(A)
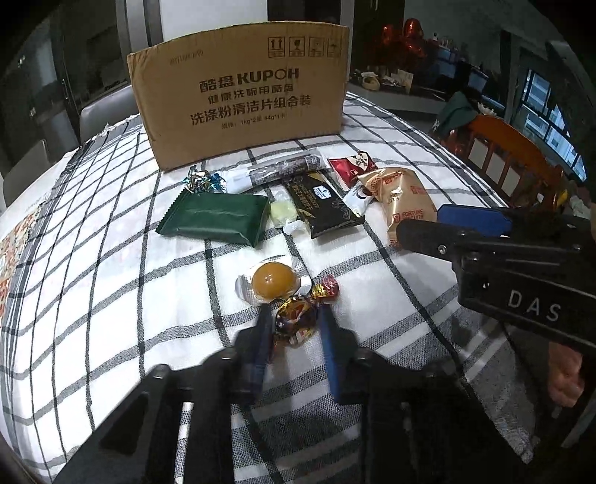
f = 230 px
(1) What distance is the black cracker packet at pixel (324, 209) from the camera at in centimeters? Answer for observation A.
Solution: Around 16.7 centimetres
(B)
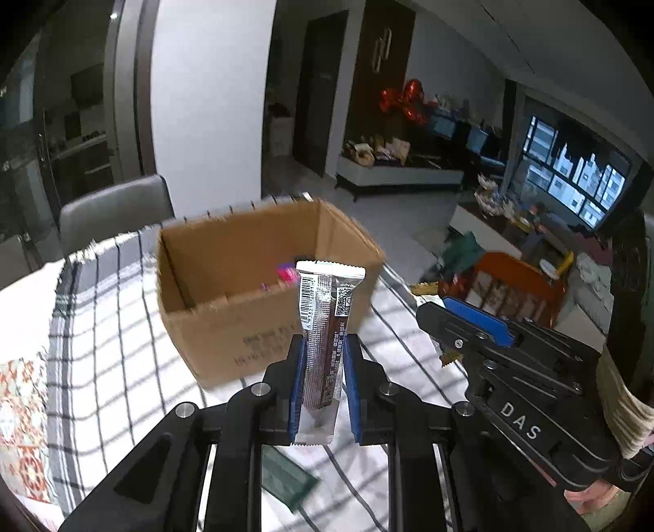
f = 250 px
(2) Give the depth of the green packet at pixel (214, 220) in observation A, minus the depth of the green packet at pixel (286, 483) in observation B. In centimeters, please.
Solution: -4.0 centimetres
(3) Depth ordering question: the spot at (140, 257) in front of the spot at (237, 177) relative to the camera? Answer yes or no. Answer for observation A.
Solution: Yes
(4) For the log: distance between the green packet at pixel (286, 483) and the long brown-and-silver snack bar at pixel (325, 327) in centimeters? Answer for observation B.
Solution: Around 22.4 centimetres
